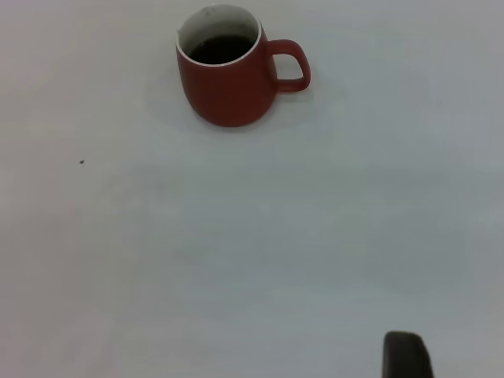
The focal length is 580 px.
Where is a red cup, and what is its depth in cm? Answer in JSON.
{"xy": [230, 93], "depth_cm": 55.0}
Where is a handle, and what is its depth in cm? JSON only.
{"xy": [277, 47], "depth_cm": 57.2}
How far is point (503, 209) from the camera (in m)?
0.544
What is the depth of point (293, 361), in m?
0.479
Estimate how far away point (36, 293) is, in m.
0.515
